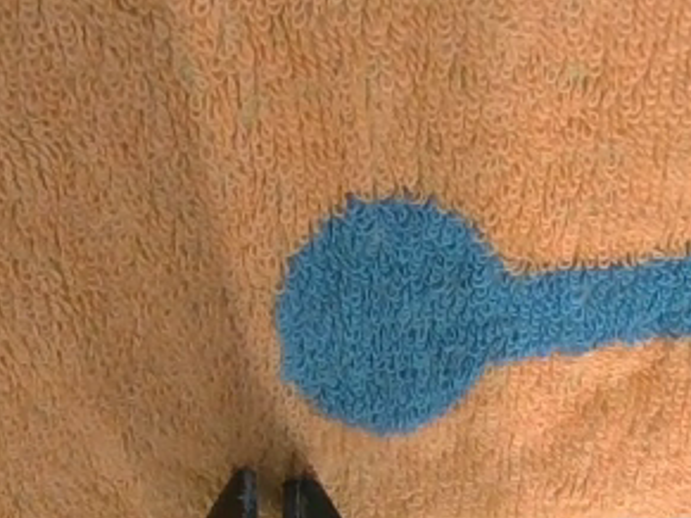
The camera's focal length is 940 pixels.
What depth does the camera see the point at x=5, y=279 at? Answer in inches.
around 4.8 inches

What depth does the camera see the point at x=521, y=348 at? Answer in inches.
around 5.3 inches

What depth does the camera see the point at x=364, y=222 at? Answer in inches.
around 4.8 inches

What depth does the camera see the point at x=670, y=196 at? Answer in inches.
around 4.9 inches

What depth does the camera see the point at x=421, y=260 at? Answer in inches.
around 5.0 inches

